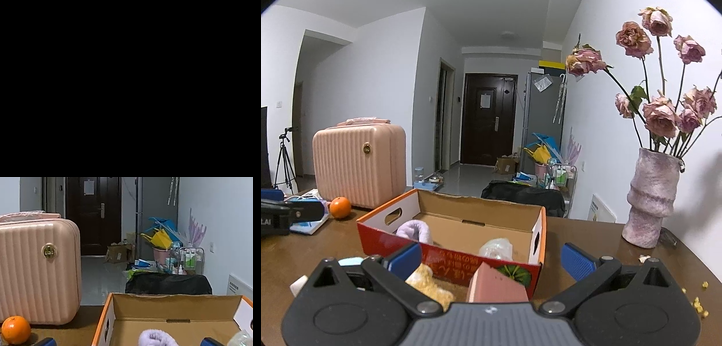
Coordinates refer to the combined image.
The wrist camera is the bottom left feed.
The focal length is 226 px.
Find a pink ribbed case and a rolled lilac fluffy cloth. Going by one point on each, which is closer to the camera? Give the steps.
Pink ribbed case: pixel (19, 268), depth ≈ 43.6 cm
Rolled lilac fluffy cloth: pixel (158, 341), depth ≈ 35.5 cm
Compare the depths: 35.5 < 43.6
Closer to the camera: rolled lilac fluffy cloth
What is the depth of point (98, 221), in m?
4.630
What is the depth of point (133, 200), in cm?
453.5
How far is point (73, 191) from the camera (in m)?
4.376
